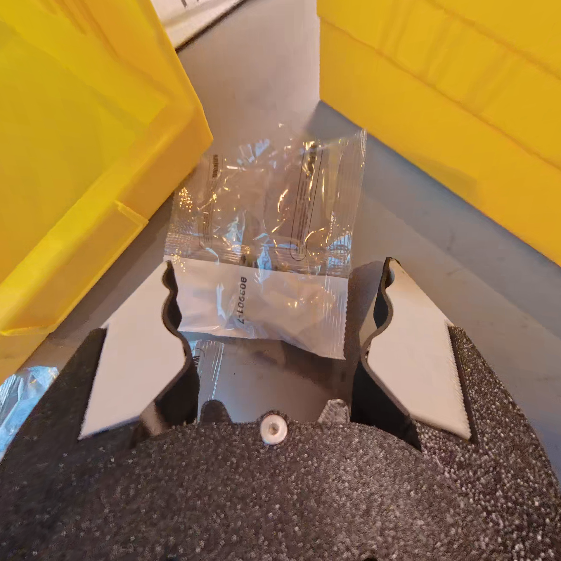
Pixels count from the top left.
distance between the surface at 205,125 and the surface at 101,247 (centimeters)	8.5
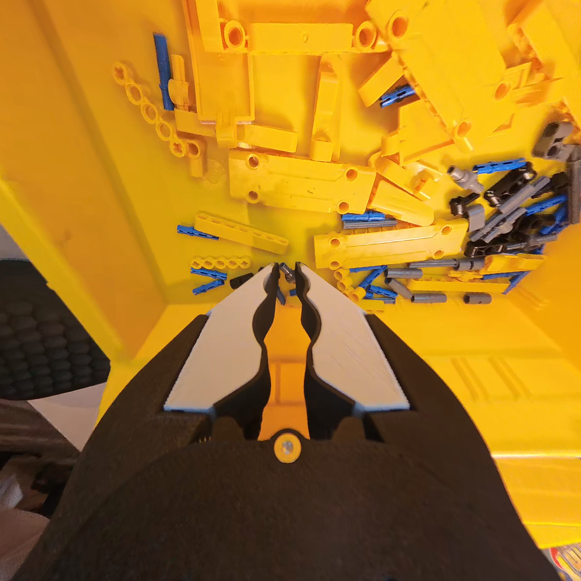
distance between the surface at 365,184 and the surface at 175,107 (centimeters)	9.4
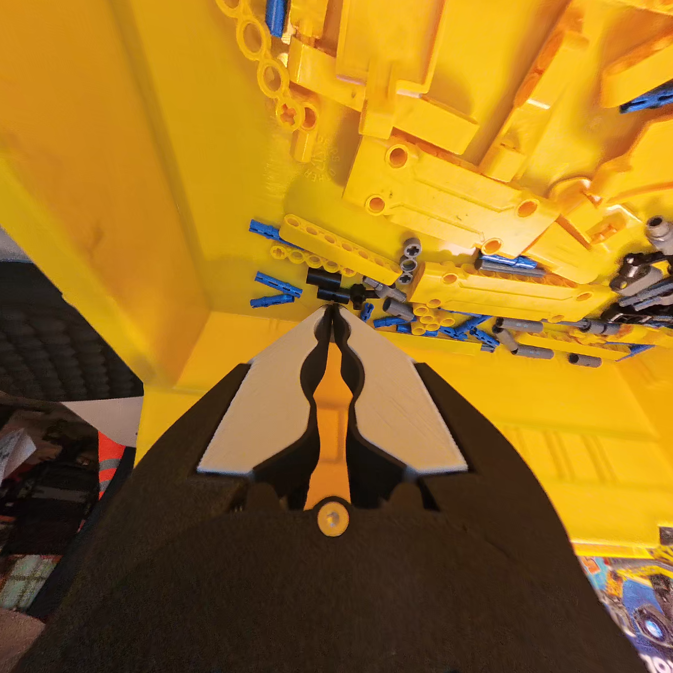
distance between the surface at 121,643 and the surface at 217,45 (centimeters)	12.6
